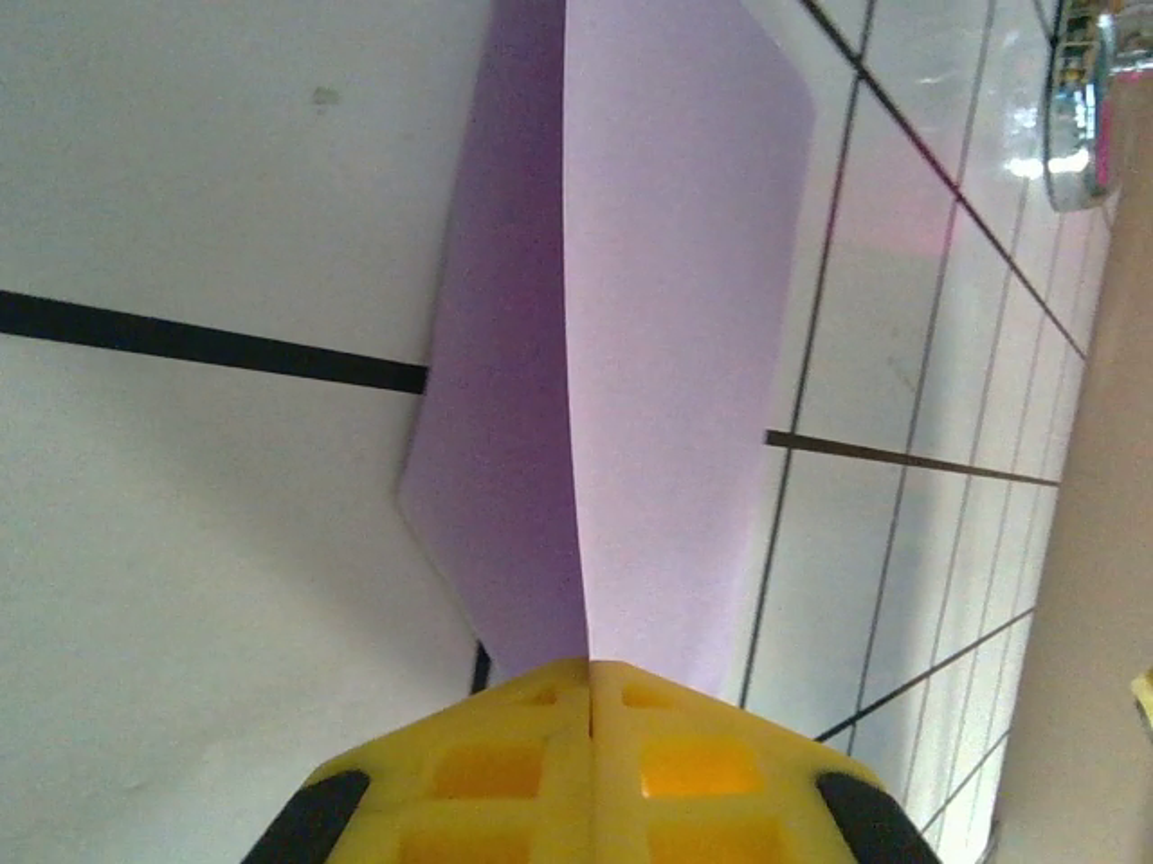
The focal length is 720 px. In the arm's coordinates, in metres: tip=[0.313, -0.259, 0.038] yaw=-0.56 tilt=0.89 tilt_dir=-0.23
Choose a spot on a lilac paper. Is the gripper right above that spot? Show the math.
Lilac paper: pixel (590, 450)
Spot straight below the gripper: (444, 628)
Error right in the picture ≈ 0.034 m
Error up in the picture ≈ 0.023 m
Picture right, in the arm's axes = (cos(yaw), sin(yaw)) = (cos(-0.56), sin(-0.56)) = (0.847, -0.531)
Picture up, in the arm's axes = (-sin(yaw), cos(yaw)) = (0.531, 0.847)
Move = error right × picture right + error up × picture up = 0.034 × (0.847, -0.531) + 0.023 × (0.531, 0.847) = (0.041, 0.001) m
New position = tip + move = (0.313, -0.259) + (0.041, 0.001) = (0.354, -0.258) m
Distance to move = √(0.041² + 0.001²) = 0.041 m
Lined up (within 0.02 m)? 0.041 ≥ 0.02, so no
